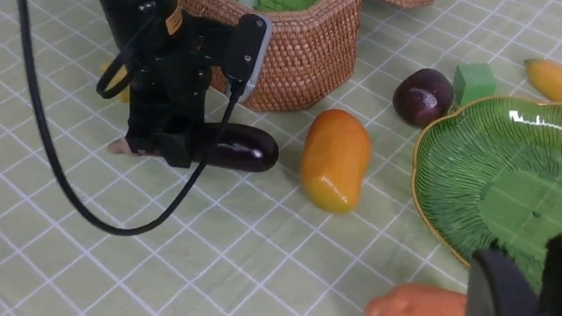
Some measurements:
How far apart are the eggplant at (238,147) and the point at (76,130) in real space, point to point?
Approx. 9 inches
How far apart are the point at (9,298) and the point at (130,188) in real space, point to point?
Approx. 6 inches
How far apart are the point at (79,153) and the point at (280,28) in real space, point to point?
Approx. 10 inches
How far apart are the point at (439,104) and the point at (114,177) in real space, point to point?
Approx. 14 inches
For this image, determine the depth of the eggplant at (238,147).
Approx. 23 inches
